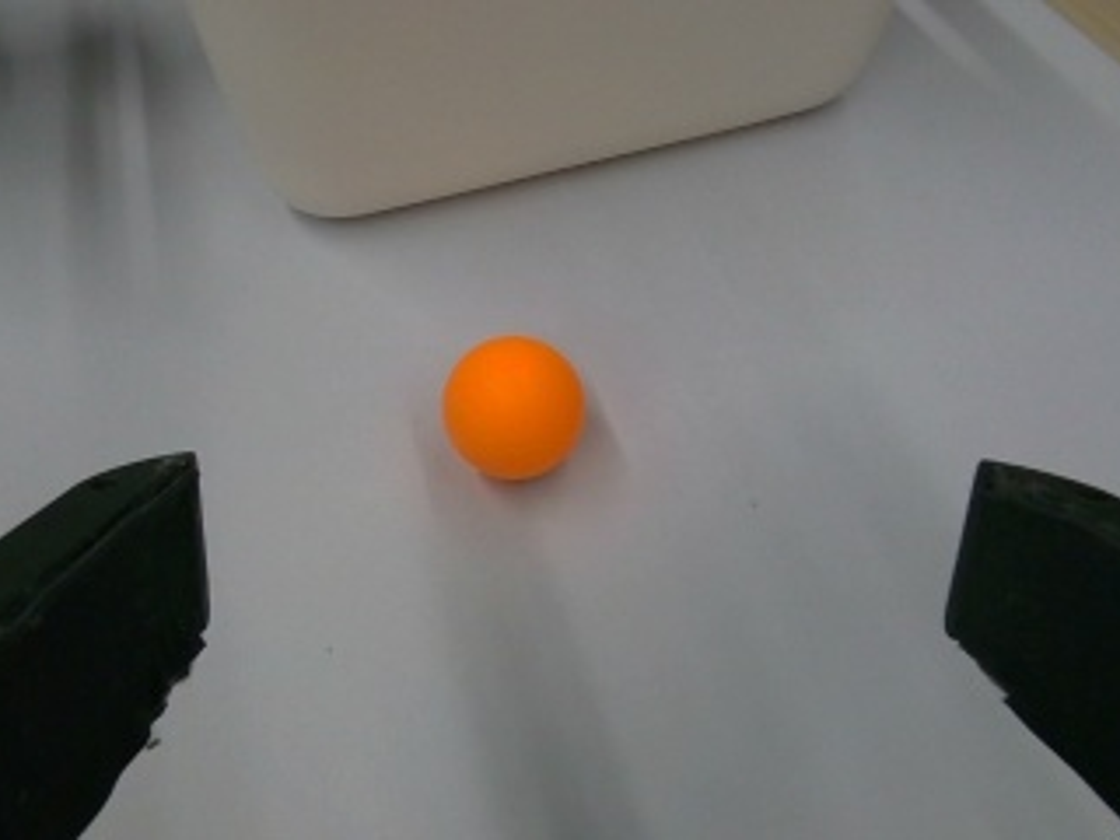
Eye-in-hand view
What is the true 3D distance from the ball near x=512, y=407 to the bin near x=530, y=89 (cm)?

11.5 cm

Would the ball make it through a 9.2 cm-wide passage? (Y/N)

Y

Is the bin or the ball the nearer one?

The ball

